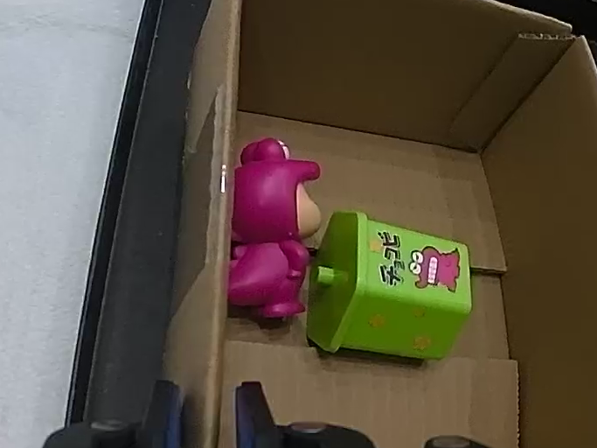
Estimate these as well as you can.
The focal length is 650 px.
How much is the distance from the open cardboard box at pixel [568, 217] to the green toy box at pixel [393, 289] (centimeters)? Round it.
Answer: Somewhere around 9 centimeters.
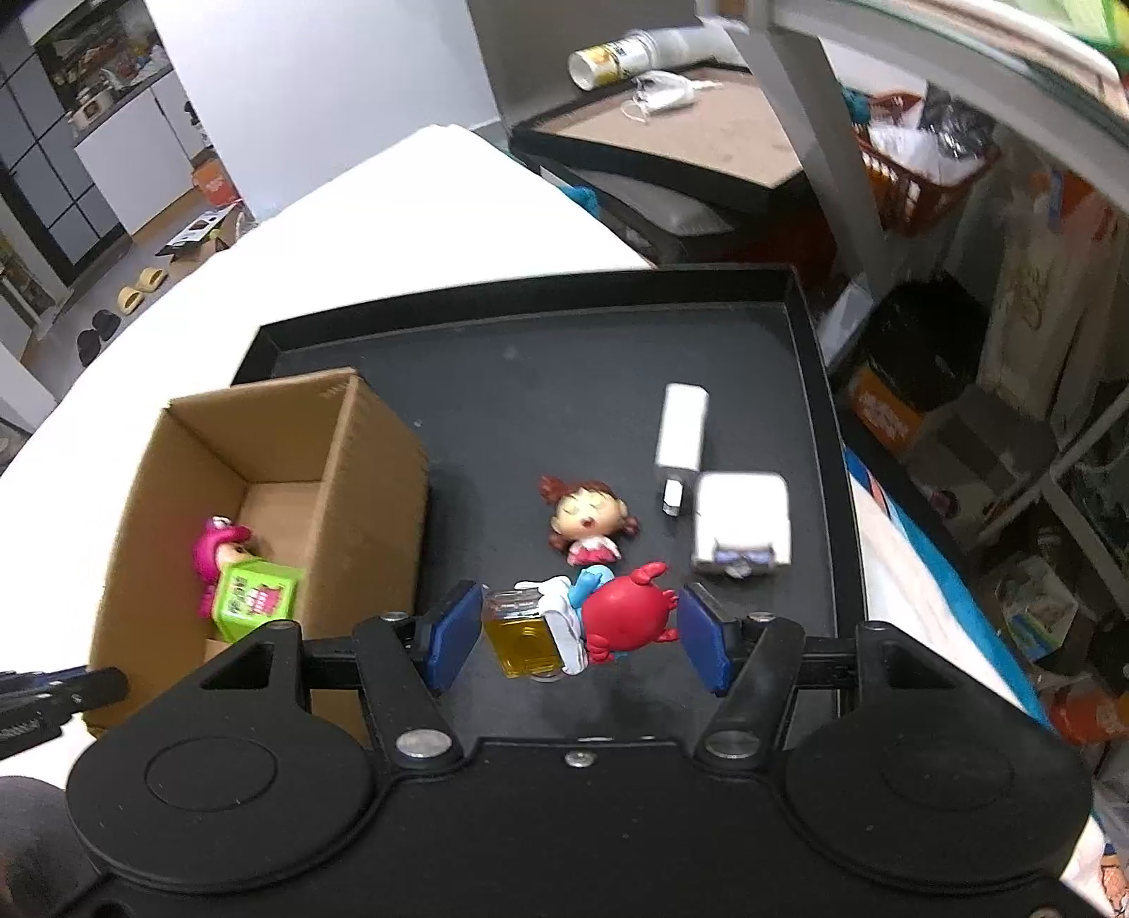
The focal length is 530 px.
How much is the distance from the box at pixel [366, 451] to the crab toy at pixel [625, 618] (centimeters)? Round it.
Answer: Somewhere around 14 centimeters.
